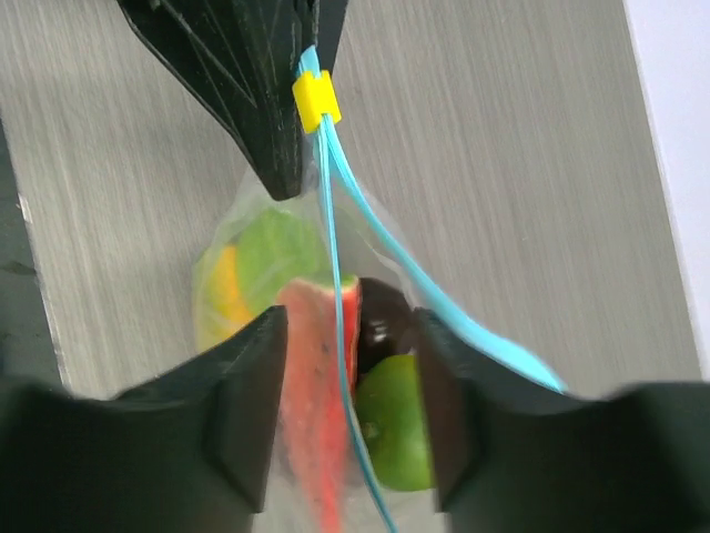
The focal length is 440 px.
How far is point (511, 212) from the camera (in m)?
0.46
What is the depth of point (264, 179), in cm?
15.4
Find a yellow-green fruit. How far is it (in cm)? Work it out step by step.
Position in the image: (388, 402)
Opposite edges: (381, 362), (402, 491)
Size in pixels = √((402 − 381)² + (491 − 362)²) = 131 px
True size ≈ 6.7 cm
Depth = focal length × true size ÷ size in pixels = 440 × 6.7 ÷ 131 = 22.5 cm
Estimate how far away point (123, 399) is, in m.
0.07
